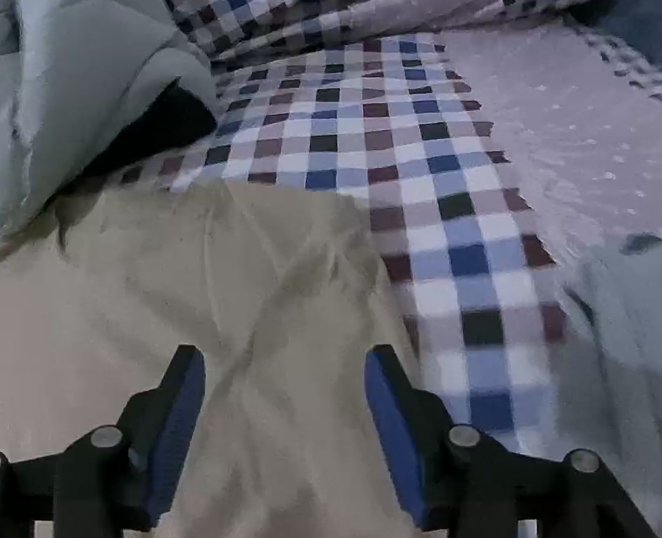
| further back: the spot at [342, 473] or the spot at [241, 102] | The spot at [241, 102]. |
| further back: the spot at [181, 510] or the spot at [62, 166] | The spot at [62, 166]. |
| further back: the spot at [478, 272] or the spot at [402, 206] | The spot at [402, 206]. |
